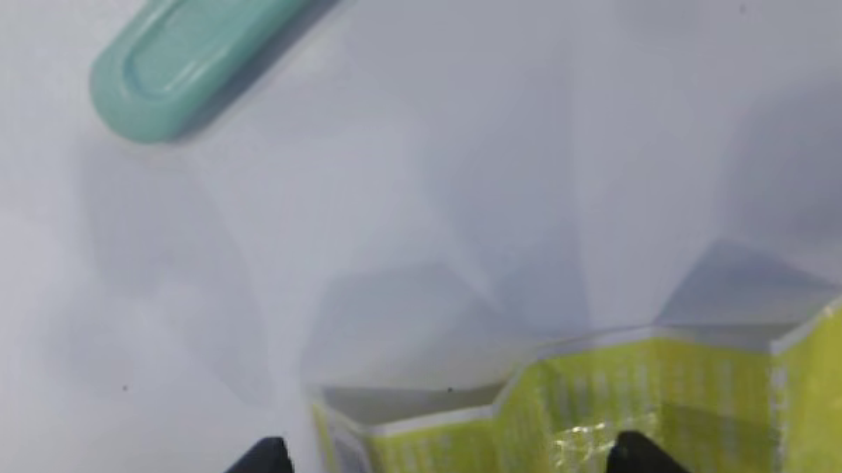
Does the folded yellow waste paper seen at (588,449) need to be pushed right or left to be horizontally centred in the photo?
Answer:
left
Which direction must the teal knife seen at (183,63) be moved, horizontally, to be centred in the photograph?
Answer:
right
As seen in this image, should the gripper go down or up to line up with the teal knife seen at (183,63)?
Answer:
up
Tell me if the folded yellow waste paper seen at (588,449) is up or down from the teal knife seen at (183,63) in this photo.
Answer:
down
